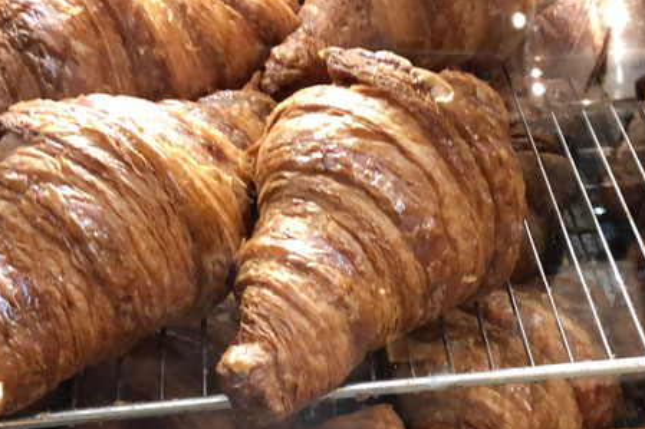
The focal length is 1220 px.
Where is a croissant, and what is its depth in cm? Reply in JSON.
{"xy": [368, 224], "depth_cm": 40.9}
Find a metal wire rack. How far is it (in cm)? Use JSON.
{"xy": [609, 257], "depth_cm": 49.8}
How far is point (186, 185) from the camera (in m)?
0.406
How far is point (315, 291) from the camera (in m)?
0.392
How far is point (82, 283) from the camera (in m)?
0.392
